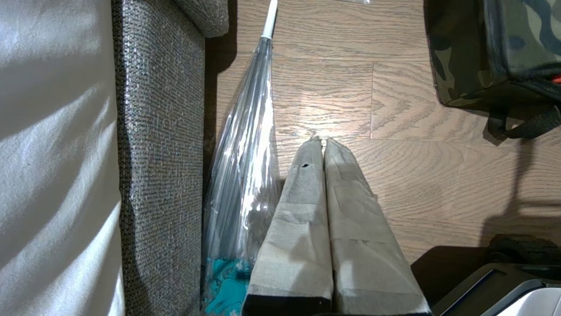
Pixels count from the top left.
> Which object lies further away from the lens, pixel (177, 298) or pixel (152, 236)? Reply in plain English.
Pixel (177, 298) sits farther back.
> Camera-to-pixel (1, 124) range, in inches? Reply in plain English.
About 6.3 inches.
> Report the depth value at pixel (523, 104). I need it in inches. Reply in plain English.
20.2 inches or so.
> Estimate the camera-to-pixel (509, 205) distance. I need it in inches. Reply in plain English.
Looks like 22.3 inches.
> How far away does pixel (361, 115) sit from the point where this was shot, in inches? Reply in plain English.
It's roughly 23.0 inches from the lens.
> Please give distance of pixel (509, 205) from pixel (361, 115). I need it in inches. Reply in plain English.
Looks like 11.6 inches.
